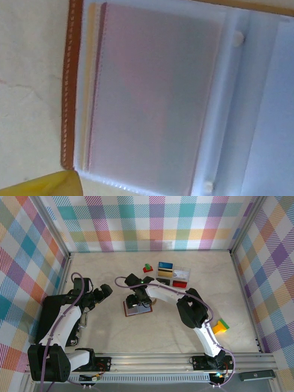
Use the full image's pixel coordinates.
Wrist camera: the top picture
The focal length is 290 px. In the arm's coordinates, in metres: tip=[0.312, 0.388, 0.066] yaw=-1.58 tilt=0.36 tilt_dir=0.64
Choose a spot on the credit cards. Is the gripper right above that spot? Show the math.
Credit cards: at (149, 97)
Spot straight below the gripper: (212, 136)
Error right in the picture: about -0.031 m
Error up in the picture: about 0.016 m
Picture right, in the arm's axes = (cos(yaw), sin(yaw)) = (cos(-1.58), sin(-1.58)) = (-0.009, -1.000)
Picture up, in the arm's axes = (-sin(yaw), cos(yaw)) = (1.000, -0.009)
Move = error right * picture right + error up * picture up = -0.031 * (-0.009, -1.000) + 0.016 * (1.000, -0.009) = (0.016, 0.031) m
Goal = tip + move = (0.312, 0.388) + (0.016, 0.031) = (0.328, 0.419) m
Distance to move = sqrt(0.016^2 + 0.031^2) = 0.035 m
Lined up (within 0.02 m)? 0.035 >= 0.02, so no
